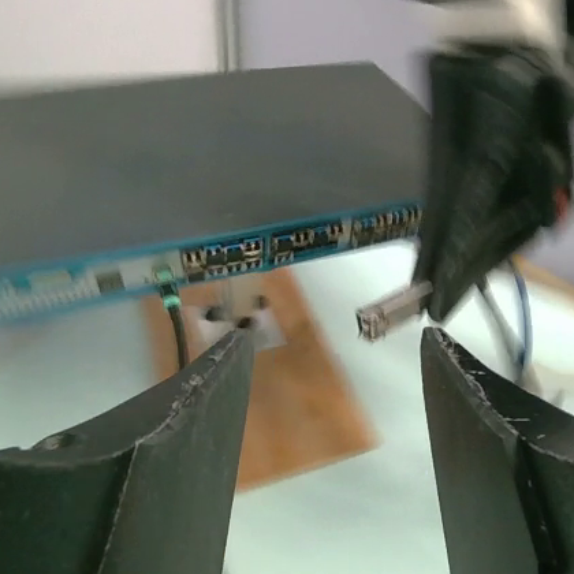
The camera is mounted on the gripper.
1. Measure the width of the plug from the image. (Unit: cm) Answer in JSON.
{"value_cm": 1.6}
2. What's the spatial distance between the switch located at (174, 153) and the plug located at (390, 312), in cm? Answer in JSON.
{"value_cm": 29.5}
